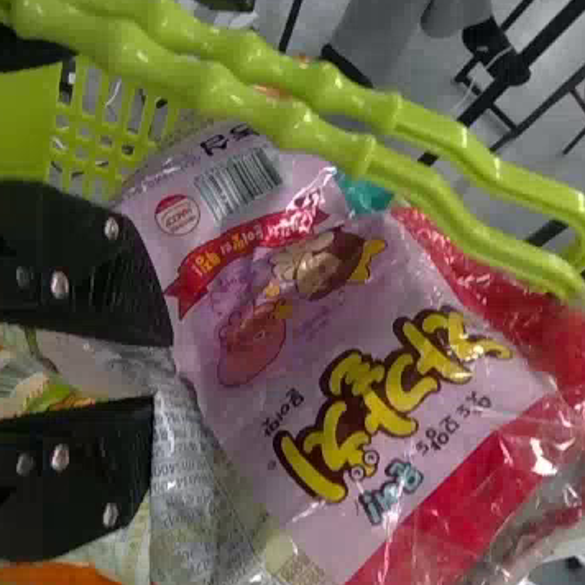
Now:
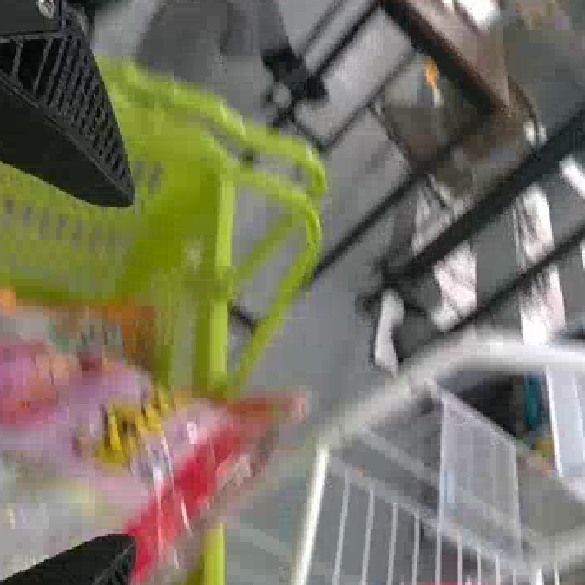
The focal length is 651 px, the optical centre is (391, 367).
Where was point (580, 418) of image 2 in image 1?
out of view
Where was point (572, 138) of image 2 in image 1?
out of view
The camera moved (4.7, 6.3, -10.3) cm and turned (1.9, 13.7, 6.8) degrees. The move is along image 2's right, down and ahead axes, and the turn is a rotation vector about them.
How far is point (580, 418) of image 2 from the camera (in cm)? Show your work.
Same point in image 1: out of view, so can't triangulate
Depth by eye ≈ 196.0 cm
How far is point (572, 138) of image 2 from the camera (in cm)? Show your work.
Same point in image 1: out of view, so can't triangulate
Depth by eye ≈ 189.1 cm
